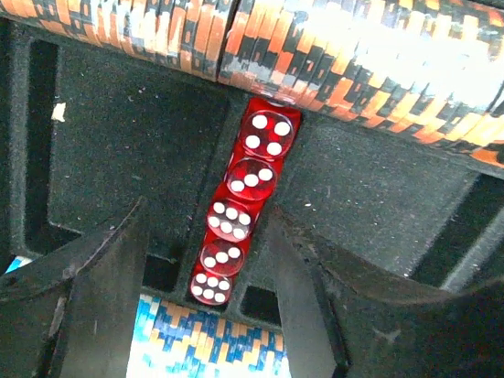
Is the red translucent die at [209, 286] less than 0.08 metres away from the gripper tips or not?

yep

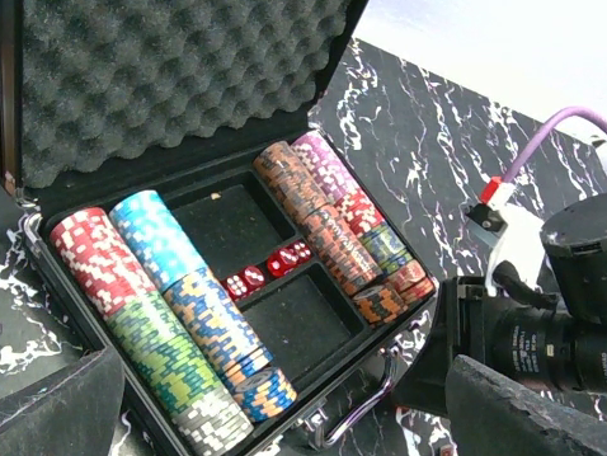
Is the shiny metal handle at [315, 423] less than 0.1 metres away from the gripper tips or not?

nope

